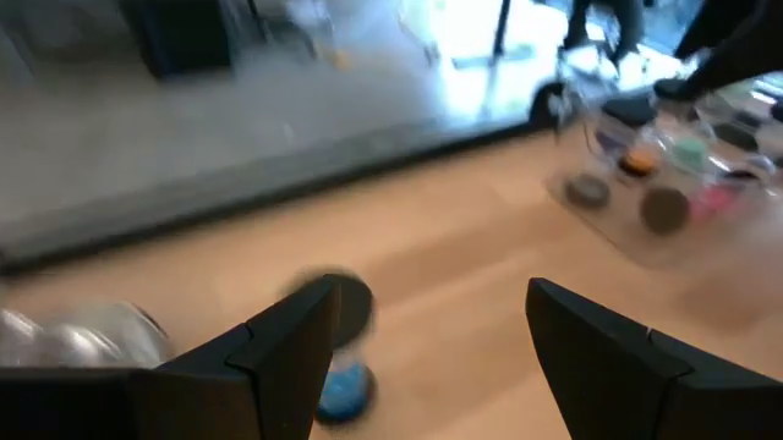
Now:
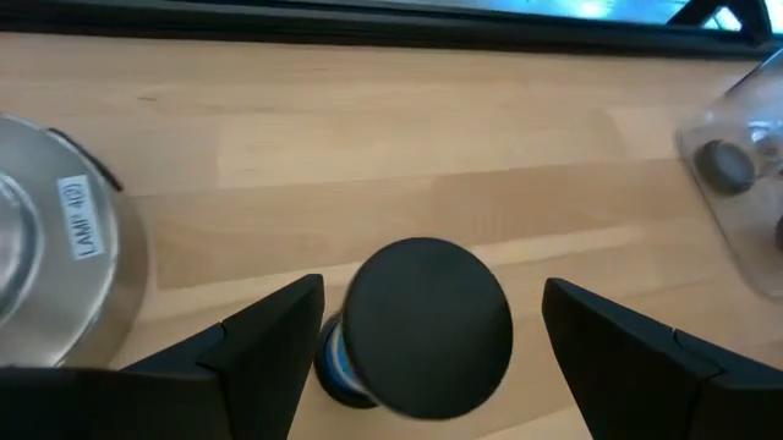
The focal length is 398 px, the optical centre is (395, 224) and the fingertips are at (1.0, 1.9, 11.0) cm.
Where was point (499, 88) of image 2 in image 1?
[404, 194]
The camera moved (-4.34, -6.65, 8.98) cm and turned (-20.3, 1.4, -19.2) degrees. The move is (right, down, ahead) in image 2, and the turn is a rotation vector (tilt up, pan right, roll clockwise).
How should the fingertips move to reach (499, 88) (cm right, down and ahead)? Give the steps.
Match in image 1: (404, 194)
Lens distortion: small
With the camera's turn undone = (404, 194) rotated by (20.3, -1.4, 19.2) degrees = (430, 48)
Shift in x = 430 - 499 = -69 px
Pixels from centre = 430 - 395 = 35 px
Depth = (focal length * move right - pixels from centre * move ahead) / shift = (398 * (-4.34) - 35 * 8.98) / (-69) = (-1727.32 - 314.3) / (-69) = -2041.62 / (-69) = 29.6 cm
Right of the camera = (x - centre x) * depth / focal length = (499 - 395) * 29.6 / 398 = 7.7 cm
Down from the camera = (y - centre y) * depth / focal length = (88 - 224) * 29.6 / 398 = -10.1 cm
From the fingertips = (right, down, depth) - fingertips = (7.7, -10.1, 29.6) - (1.0, 1.9, 11.0) = (6.7, -12.0, 18.6) cm
Between the fingers? no
